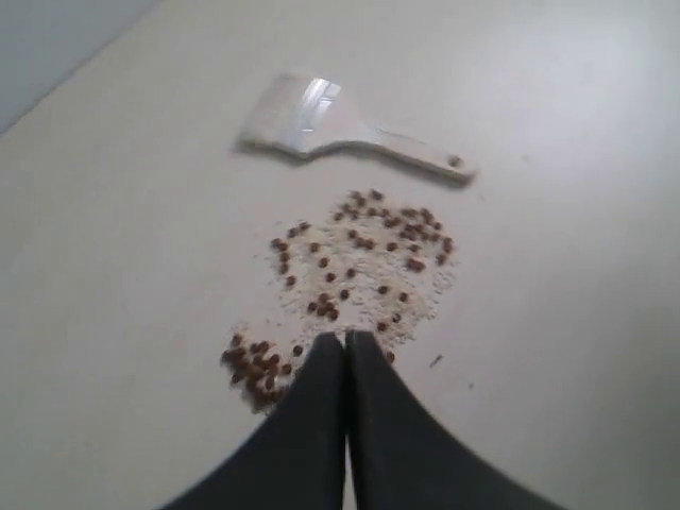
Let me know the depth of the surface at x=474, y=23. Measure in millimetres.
approximately 587mm
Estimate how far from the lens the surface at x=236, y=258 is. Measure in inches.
approximately 18.3in
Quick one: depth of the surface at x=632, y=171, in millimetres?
approximately 496mm
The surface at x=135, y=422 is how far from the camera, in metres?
approximately 0.407m
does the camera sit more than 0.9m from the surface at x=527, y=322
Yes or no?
no
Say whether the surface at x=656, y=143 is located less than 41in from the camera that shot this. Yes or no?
yes
